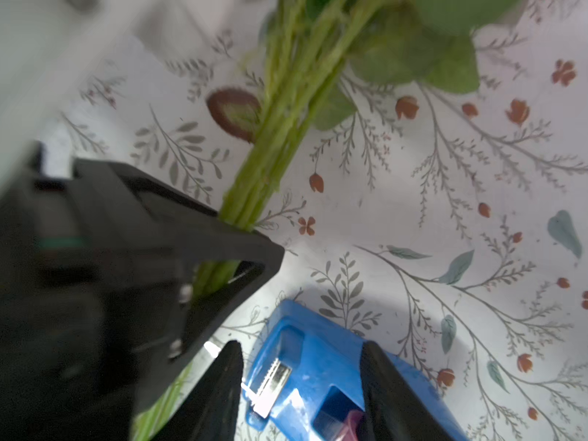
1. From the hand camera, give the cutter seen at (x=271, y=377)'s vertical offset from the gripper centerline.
Looks like 0.04 m down.
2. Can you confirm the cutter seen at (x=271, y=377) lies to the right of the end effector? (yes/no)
No.
